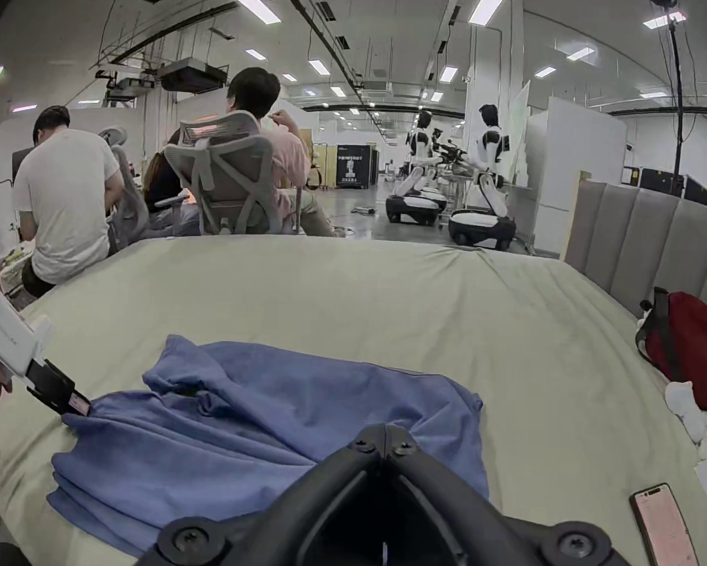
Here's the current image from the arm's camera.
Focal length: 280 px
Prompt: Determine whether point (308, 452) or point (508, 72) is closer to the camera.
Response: Point (308, 452).

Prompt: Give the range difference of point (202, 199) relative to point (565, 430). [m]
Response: Approximately 0.894 m.

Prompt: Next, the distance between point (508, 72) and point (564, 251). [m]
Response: Approximately 5.612 m.

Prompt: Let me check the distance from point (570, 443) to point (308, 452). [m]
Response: Approximately 0.311 m.

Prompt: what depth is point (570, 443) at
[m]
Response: Approximately 0.227 m.

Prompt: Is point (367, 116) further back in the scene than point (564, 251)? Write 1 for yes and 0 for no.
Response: 1

